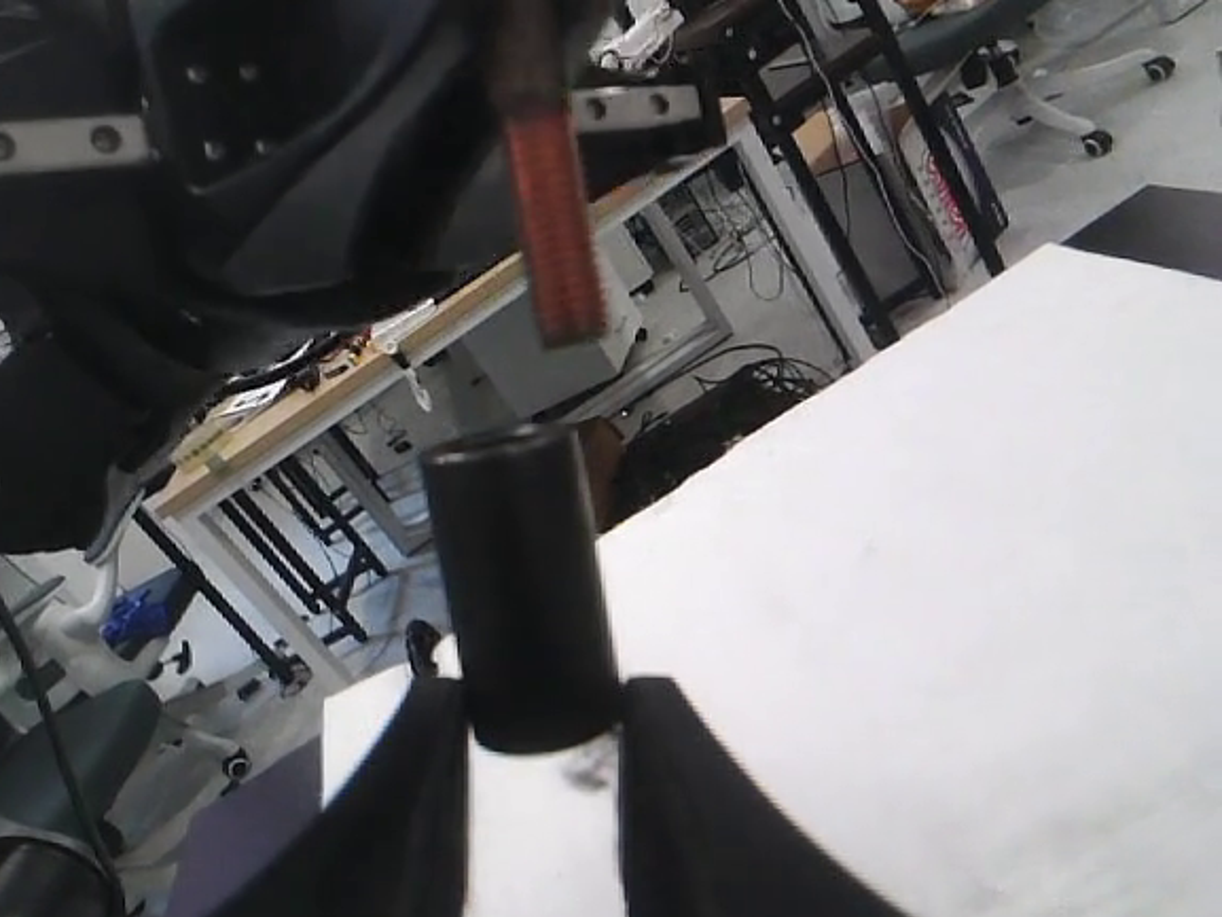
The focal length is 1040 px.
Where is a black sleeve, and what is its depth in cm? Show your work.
Pixel: (519, 577)
Opposite edges: (497, 431), (555, 750)
Span in the image = sqrt((555 - 497)^2 + (750 - 431)^2) = 324 px
Actual span ≈ 3.5 cm
Distance = focal length * actual span / span in the image = 1040 * 3.5 / 324 = 11.2 cm
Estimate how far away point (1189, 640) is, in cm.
38.4
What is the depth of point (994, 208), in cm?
245.2
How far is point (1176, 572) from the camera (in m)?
0.414
